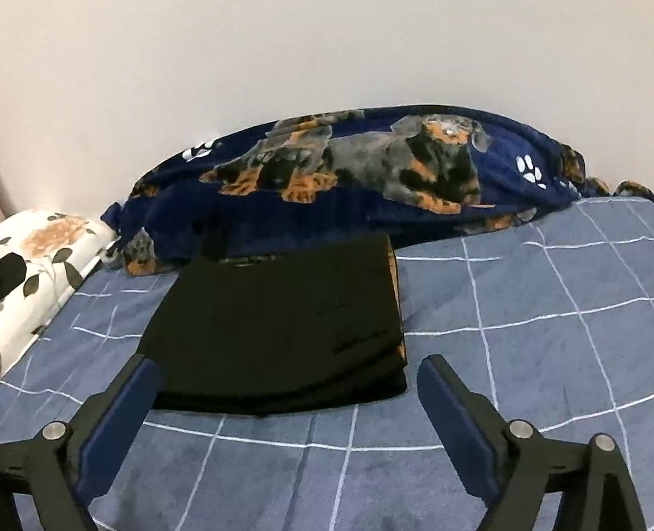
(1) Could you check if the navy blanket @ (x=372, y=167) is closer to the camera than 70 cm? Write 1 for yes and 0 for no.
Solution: 1
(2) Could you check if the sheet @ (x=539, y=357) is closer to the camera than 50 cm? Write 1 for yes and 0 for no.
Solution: 1
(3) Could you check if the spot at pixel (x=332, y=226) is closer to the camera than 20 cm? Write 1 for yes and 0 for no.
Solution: 0
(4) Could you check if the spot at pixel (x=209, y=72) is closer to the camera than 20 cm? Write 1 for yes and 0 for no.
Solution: 0
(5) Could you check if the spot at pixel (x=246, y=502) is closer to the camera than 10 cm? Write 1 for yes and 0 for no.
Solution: 0
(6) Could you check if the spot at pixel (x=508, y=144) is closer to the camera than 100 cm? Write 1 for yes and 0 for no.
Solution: 1
